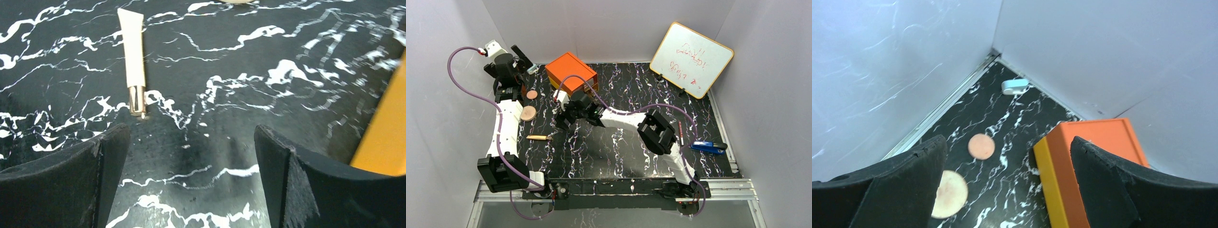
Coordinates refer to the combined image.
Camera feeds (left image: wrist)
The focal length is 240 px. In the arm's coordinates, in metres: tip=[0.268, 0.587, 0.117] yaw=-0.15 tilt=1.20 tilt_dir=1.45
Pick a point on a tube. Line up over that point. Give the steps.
Tube: pixel (134, 55)
Spot straight below the gripper: (201, 148)
Offset right in the image ≈ -0.071 m
Offset up in the image ≈ 0.099 m
Image right, in the arm's axes = (cos(yaw), sin(yaw)) = (cos(-0.15), sin(-0.15)) = (0.989, -0.149)
Image up, in the arm's axes = (-sin(yaw), cos(yaw)) = (0.149, 0.989)
Move = offset right × image right + offset up × image up = -0.071 × (0.989, -0.149) + 0.099 × (0.149, 0.989) = (-0.055, 0.108) m
New position = tip + move = (0.268, 0.587) + (-0.055, 0.108) = (0.213, 0.695) m
Distance to move = √((-0.055)² + 0.108²) = 0.121 m
Lined up before the move (within 0.02 m)? 0.121 ≥ 0.02, so no
